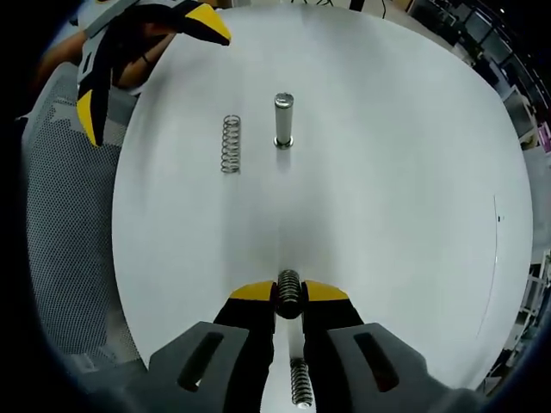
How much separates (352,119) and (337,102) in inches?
0.94

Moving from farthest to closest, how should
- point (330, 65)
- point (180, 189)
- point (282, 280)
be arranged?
1. point (330, 65)
2. point (180, 189)
3. point (282, 280)

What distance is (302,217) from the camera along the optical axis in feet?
0.468

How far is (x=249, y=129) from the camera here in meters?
0.155

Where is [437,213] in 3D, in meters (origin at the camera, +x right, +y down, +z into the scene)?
(0.166, 0.010, 0.143)

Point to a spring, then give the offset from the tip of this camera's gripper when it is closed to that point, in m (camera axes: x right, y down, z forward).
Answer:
(288, 293), offset (0.000, -0.007, -0.022)

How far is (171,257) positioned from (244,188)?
0.091m

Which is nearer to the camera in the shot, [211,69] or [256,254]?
[256,254]

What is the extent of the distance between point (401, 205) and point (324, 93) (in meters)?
0.136

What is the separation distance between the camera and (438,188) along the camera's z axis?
0.147 m

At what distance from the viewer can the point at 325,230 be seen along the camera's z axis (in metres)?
0.141

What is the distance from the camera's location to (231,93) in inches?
6.39

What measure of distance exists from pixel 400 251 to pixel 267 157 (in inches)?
5.76

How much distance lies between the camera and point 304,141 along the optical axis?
153 millimetres

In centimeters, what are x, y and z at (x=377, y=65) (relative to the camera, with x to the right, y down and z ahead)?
(13.4, -19.5, 17.4)

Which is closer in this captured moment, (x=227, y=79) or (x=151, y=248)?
(x=151, y=248)

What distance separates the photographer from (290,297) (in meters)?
0.099

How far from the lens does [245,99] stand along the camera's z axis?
0.527ft
